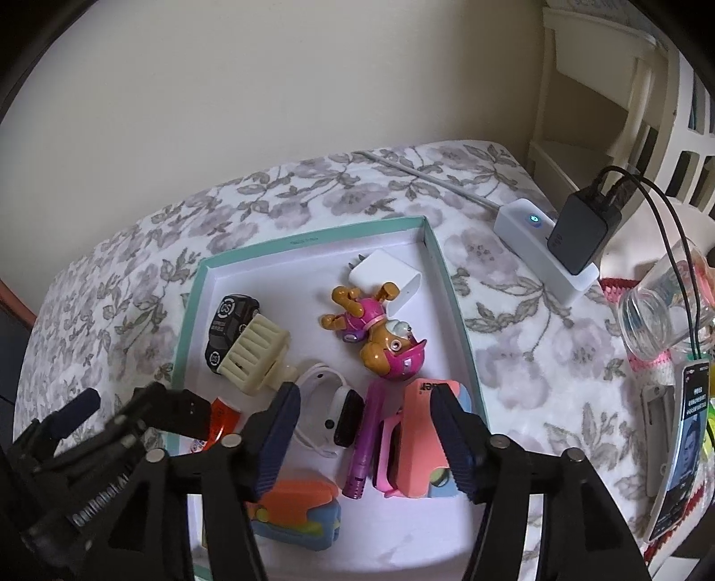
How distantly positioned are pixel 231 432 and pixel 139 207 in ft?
1.751

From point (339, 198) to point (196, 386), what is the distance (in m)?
0.256

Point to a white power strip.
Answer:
[543, 246]

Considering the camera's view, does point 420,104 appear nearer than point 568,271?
No

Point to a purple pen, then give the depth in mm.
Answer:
(367, 440), 158 mm

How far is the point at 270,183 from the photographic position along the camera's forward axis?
0.356 metres

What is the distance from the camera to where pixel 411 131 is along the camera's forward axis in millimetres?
365

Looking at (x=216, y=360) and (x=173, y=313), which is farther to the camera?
(x=173, y=313)

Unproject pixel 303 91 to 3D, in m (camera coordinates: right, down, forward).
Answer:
(-0.087, -0.329, 0.299)

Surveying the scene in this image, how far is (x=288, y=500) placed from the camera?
0.140 meters

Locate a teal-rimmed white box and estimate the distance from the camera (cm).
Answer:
[436,264], 22.7 cm

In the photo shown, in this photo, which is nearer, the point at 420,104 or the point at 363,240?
the point at 363,240

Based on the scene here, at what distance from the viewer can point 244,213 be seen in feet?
1.073

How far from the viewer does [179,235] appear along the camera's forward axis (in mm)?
336

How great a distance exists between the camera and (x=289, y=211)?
311mm

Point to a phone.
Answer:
(686,452)

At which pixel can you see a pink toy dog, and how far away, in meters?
(380, 331), 0.174 meters

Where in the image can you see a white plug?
(387, 275)

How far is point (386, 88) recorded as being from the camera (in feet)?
1.001

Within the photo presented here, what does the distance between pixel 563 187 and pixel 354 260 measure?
346mm

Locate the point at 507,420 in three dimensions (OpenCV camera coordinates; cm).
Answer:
(10.4, 7.6, 16.8)

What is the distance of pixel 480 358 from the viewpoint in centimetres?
19.5

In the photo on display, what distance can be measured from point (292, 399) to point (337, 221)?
229 millimetres
